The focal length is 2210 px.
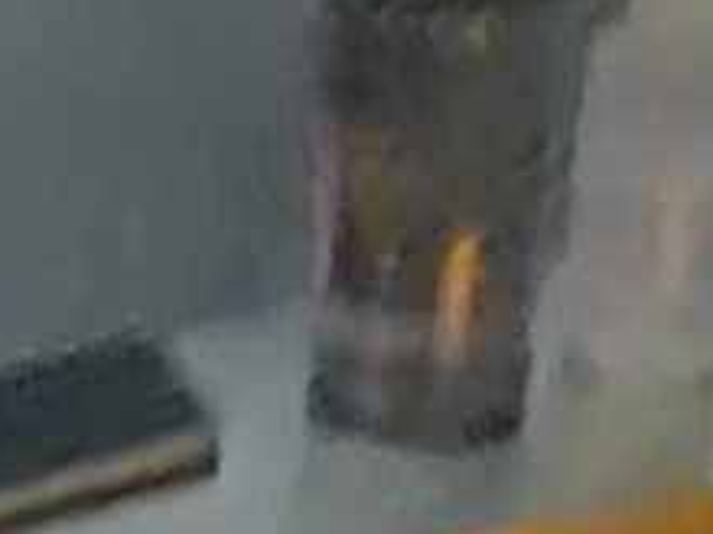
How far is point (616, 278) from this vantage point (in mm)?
922

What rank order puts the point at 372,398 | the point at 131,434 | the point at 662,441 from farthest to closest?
the point at 662,441 → the point at 372,398 → the point at 131,434

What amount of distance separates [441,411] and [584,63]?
15.3 cm

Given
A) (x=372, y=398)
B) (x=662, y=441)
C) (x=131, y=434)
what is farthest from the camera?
(x=662, y=441)

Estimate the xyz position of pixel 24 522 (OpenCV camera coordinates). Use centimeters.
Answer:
(-12.1, 9.3, 80.8)

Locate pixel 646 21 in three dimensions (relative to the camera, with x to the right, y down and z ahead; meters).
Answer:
(0.115, -0.098, 0.882)

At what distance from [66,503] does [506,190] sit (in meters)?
0.218

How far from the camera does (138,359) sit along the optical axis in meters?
0.783

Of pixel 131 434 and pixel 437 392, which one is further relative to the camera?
pixel 437 392

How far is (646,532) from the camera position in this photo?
2.839 feet

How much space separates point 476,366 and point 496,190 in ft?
0.250

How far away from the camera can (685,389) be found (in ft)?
3.168

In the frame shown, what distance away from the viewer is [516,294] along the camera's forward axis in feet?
2.983

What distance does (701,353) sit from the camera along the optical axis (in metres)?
0.966

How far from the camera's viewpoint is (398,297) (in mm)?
898

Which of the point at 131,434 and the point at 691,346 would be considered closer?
the point at 131,434

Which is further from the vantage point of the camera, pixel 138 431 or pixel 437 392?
pixel 437 392

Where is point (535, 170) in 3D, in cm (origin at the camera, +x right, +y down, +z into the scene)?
(7.2, -3.8, 89.0)

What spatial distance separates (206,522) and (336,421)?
6.6cm

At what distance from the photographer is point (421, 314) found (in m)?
0.901

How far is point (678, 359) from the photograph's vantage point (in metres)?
0.957

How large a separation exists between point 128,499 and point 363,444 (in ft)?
0.343

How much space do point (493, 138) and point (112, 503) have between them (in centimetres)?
20.6
